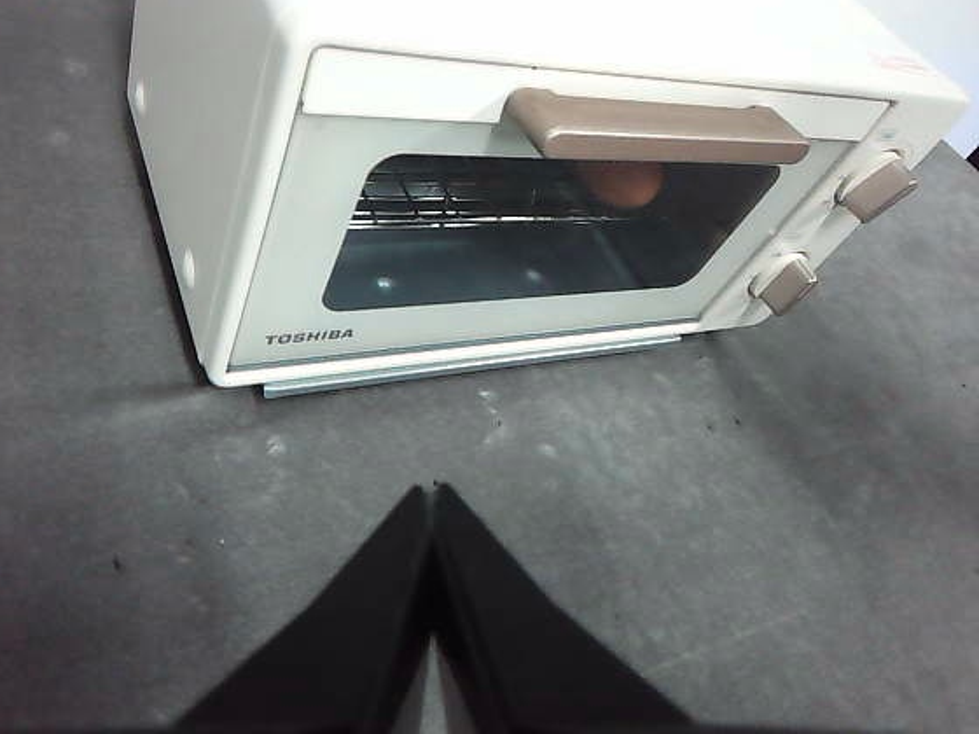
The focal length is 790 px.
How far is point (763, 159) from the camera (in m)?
0.317
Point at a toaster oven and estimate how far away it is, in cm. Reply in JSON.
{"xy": [451, 131], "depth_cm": 28.0}
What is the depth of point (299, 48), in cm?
23.1
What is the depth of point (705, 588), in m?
0.402
